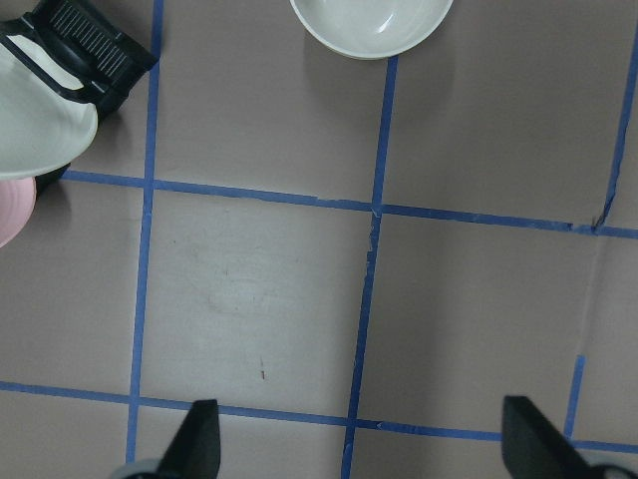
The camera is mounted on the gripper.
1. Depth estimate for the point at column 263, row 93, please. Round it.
Approx. 47 cm
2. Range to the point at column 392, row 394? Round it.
Approx. 51 cm
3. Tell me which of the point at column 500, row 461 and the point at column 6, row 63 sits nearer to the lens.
The point at column 6, row 63
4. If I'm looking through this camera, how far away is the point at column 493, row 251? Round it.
Approx. 49 cm
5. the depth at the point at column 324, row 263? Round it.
Approx. 49 cm
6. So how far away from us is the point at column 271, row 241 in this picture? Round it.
Approx. 49 cm
